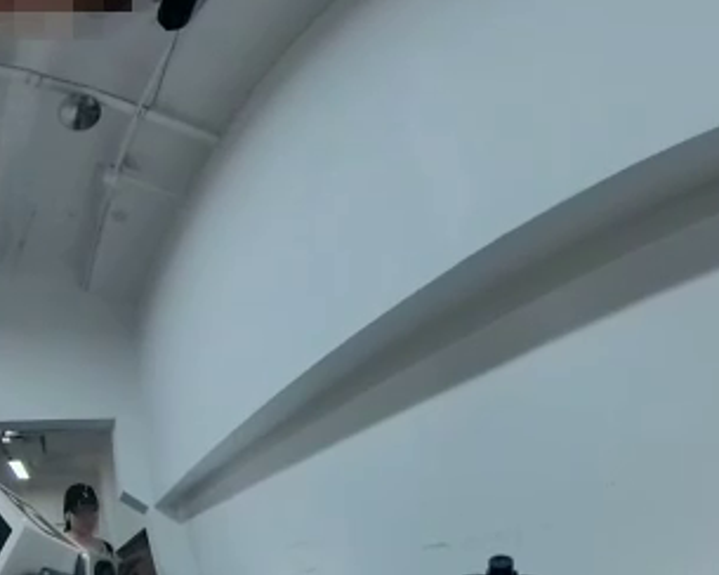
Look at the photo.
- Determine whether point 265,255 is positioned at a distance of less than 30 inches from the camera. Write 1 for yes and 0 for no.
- 0
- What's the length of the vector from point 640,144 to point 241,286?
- ~49.0 inches
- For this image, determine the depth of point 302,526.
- ~43.4 inches
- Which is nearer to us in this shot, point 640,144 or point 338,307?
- point 640,144
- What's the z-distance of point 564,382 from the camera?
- ~22.6 inches
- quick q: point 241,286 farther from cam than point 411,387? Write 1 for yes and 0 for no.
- 1
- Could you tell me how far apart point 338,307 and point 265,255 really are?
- ~19.0 inches
